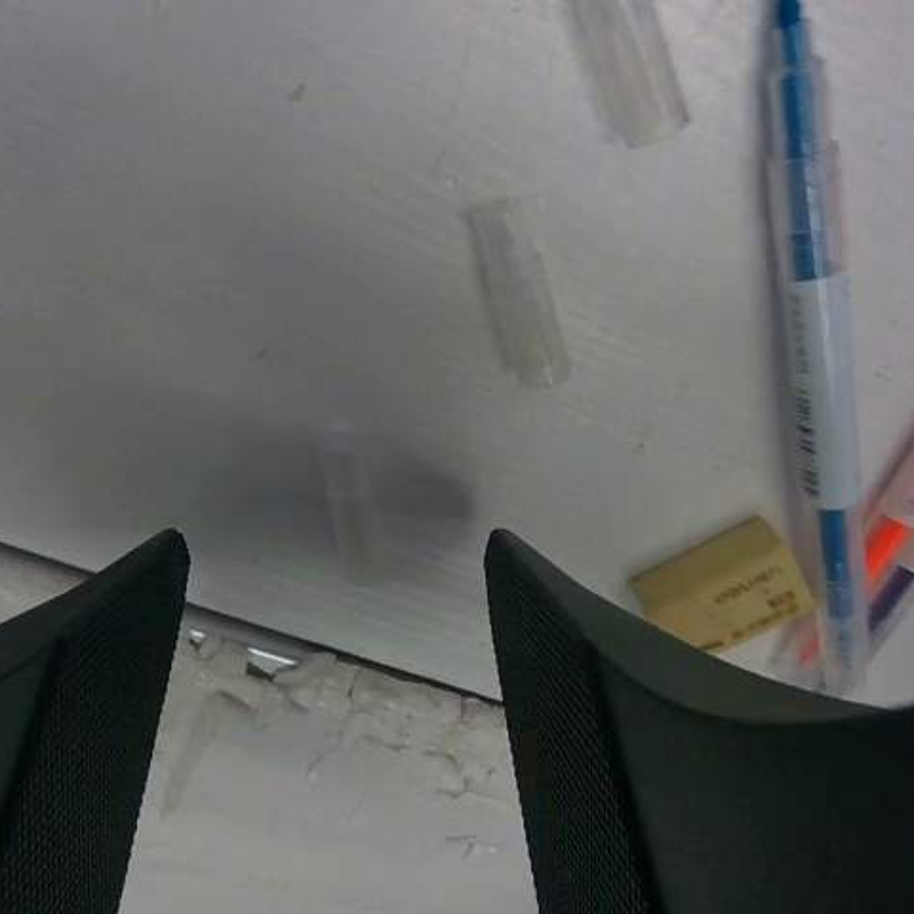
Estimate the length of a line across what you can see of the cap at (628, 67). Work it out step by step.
Actual span ≈ 1.2 cm
Edge pixels: (597, 77), (670, 55)
Span in the image = √((670 − 597)² + (77 − 55)²) = 76 px
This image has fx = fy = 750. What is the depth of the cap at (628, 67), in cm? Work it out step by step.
Distance = focal length × actual span ÷ span in the image = 750 × 1.2 ÷ 76 = 11.8 cm
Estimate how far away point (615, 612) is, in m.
0.102
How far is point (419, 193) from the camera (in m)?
0.124
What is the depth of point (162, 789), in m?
0.192
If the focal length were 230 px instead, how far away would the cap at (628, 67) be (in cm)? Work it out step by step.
Distance = focal length × actual span ÷ span in the image = 230 × 1.2 ÷ 76 = 3.6 cm
